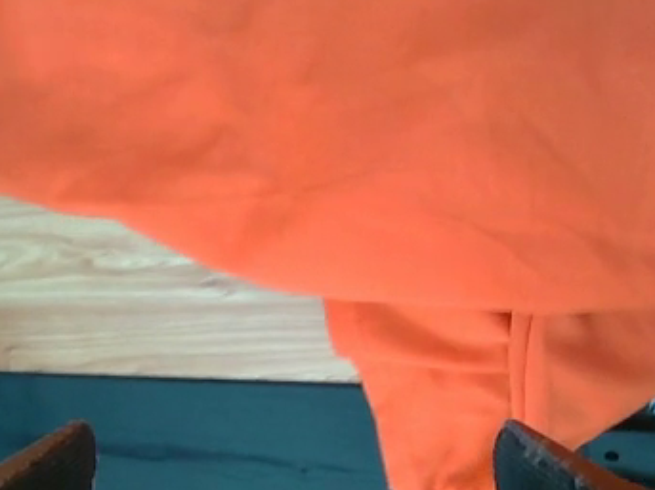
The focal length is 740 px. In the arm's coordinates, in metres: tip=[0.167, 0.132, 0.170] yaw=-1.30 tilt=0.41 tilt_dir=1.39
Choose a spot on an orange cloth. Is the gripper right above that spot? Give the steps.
Orange cloth: at (476, 113)
Spot straight below the gripper: (446, 160)
Gap right in the picture ≈ 0.008 m
Gap up in the picture ≈ 0.017 m
Picture right, in the arm's axes = (cos(yaw), sin(yaw)) = (cos(-1.30), sin(-1.30)) = (0.267, -0.964)
Picture up, in the arm's axes = (-sin(yaw), cos(yaw)) = (0.964, 0.267)
Move = gap right × picture right + gap up × picture up = 0.008 × (0.267, -0.964) + 0.017 × (0.964, 0.267) = (0.019, -0.003) m
Goal = tip + move = (0.167, 0.132) + (0.019, -0.003) = (0.186, 0.129) m
Length of the move = √(0.019² + (-0.003)²) = 0.019 m
Lined up (within 0.02 m)? 0.019 < 0.02, so yes
